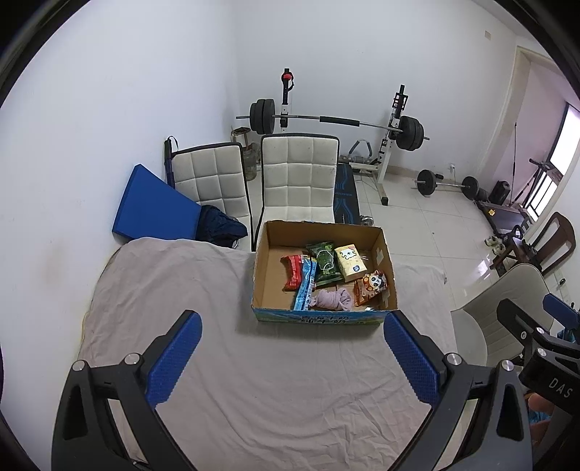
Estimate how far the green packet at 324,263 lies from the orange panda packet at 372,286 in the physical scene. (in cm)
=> 14.2 centimetres
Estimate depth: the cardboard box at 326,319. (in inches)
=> 18.9 inches
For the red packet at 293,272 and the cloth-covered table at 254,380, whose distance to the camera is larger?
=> the red packet
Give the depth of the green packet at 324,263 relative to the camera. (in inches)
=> 23.3 inches
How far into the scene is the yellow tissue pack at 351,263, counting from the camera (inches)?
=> 22.8 inches
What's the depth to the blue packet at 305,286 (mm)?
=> 549 millimetres
